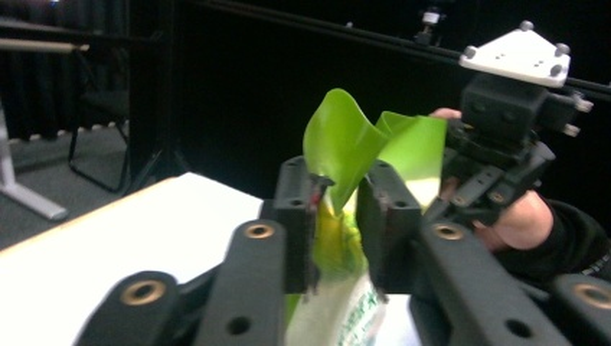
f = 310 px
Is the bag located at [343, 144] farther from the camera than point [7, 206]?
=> no
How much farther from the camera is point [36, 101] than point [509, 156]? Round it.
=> 174 cm
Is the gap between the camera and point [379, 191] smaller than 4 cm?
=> no
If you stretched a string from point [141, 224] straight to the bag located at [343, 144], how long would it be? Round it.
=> 47 cm
